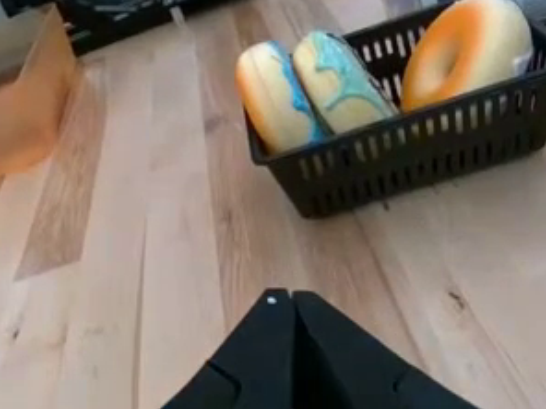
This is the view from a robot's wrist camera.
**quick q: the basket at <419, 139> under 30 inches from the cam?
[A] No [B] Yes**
[B] Yes

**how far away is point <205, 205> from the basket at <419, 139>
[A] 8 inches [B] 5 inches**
[B] 5 inches

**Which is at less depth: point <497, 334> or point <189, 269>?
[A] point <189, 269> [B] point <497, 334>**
[B] point <497, 334>

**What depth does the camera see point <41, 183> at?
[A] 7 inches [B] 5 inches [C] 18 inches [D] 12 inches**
[C] 18 inches

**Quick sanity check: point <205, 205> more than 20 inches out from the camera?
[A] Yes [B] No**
[B] No

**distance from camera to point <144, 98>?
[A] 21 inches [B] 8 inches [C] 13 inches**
[A] 21 inches

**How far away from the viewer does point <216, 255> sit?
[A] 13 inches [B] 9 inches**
[A] 13 inches

